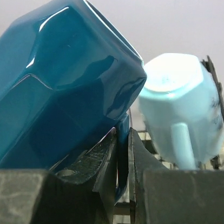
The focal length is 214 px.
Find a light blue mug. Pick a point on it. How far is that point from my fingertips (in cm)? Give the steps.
Where the fingertips would meet: pixel (123, 134), depth ≈ 14.9 cm
Light blue mug: pixel (178, 101), depth ≈ 17.1 cm
Ahead = object depth - fingertip depth = 17.1 - 14.9 = 2.2 cm
Right of the fingertips ≈ 4.3 cm
Down from the fingertips ≈ -2.4 cm
Total distance = √(ahead² + right² + down²) = √(2.2² + 4.3² + (-2.4)²) = 5.4 cm
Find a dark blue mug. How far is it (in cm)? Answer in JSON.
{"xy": [46, 83], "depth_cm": 9.1}
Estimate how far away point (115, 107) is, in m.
0.112
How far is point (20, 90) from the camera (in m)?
0.092
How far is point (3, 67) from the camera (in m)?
0.099
